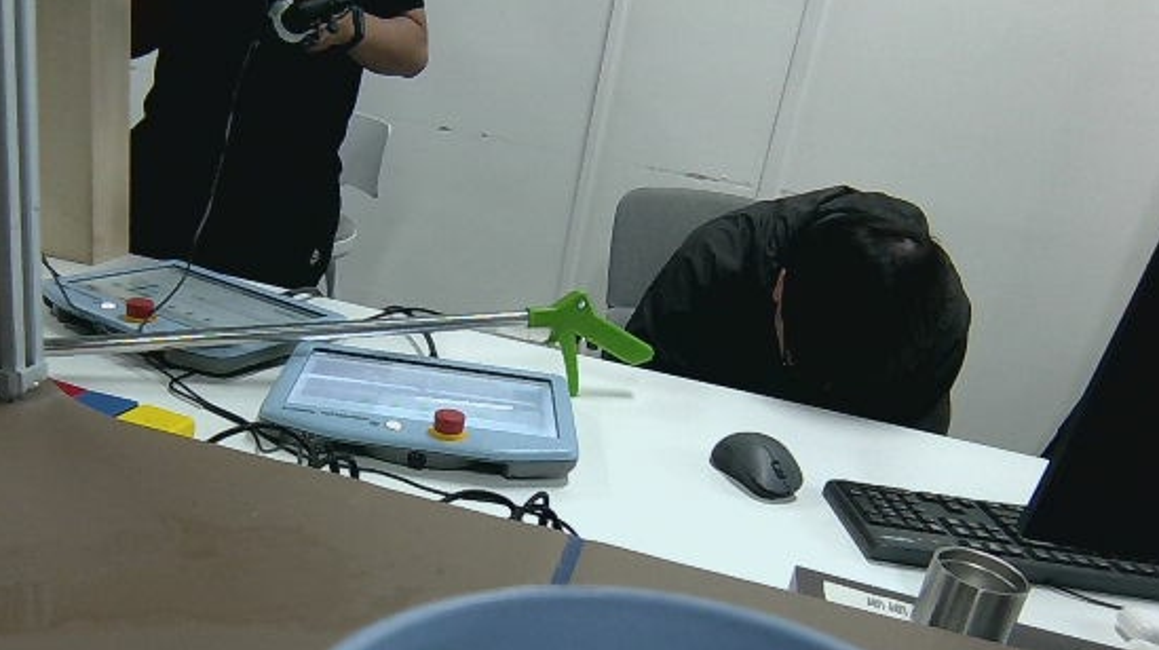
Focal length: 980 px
1. If this photo were rotated 180 degrees, which would then sit nearer the top edge, the mouse or the cup?
The cup.
2. Seen from the reverse side of a transparent slide of this photo, which side of the mouse is the cup on: right or left?
Left.
3. If the image were rotated 180 degrees, which side would the mouse be on, right or left?
Left.
4. Considering only the mouse and the cup, is the cup in the foreground or the background?
The foreground.
